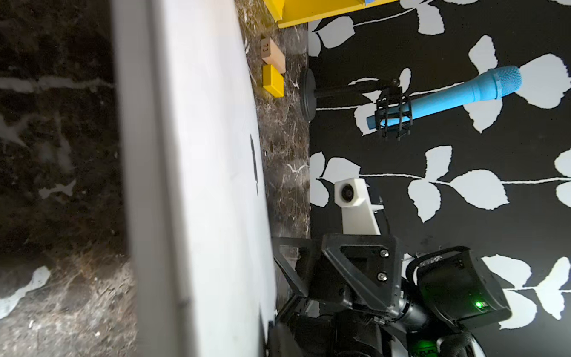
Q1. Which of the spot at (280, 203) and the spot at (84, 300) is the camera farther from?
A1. the spot at (280, 203)

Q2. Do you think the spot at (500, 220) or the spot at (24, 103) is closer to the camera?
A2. the spot at (24, 103)

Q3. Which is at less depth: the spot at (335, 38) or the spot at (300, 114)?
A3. the spot at (300, 114)

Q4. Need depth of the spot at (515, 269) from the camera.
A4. 69.8 cm

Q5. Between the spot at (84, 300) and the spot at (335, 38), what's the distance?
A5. 82.4 cm

